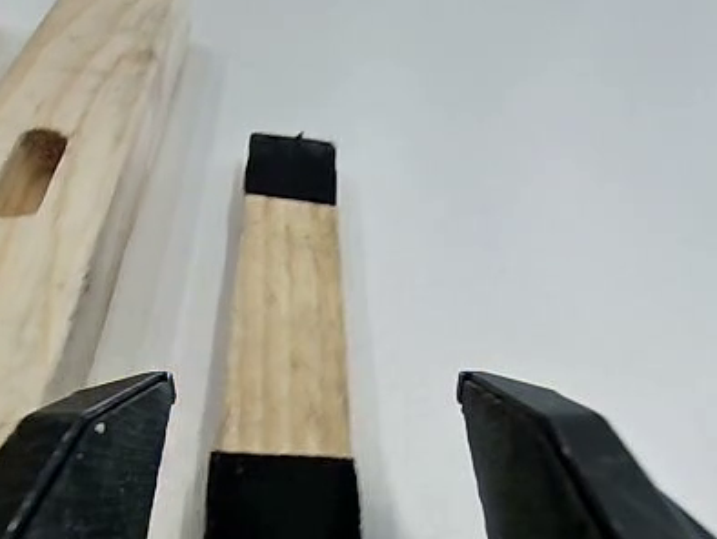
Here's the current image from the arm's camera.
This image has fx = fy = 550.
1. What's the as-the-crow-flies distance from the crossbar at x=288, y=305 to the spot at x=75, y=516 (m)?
0.070m
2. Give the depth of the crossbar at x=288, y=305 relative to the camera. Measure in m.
About 0.126m.
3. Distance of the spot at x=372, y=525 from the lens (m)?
It's roughly 0.104m from the lens.
